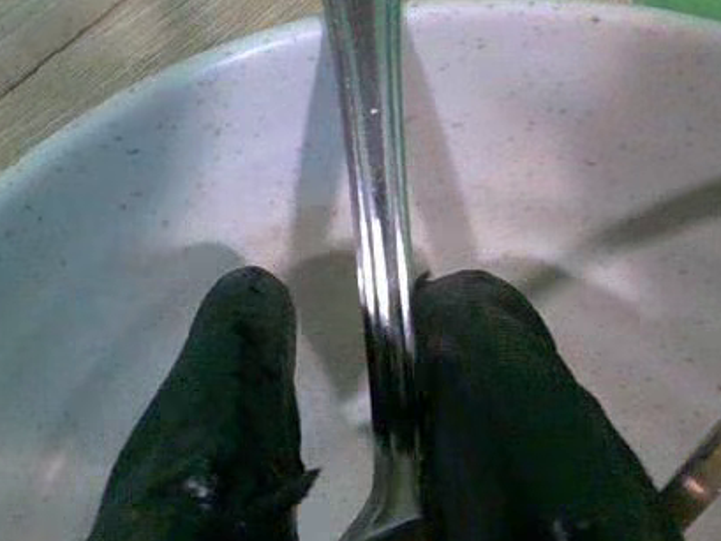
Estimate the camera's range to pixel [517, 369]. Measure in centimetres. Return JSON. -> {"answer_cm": 7.2}
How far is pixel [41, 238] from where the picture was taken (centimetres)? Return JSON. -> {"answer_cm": 8.9}
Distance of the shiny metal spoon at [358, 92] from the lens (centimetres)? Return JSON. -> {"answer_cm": 9.5}
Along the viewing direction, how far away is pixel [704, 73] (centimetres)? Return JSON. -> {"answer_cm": 9.5}
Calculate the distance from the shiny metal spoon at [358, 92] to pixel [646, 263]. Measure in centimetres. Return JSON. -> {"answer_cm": 5.3}
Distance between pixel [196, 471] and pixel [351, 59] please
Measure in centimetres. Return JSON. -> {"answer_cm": 5.7}
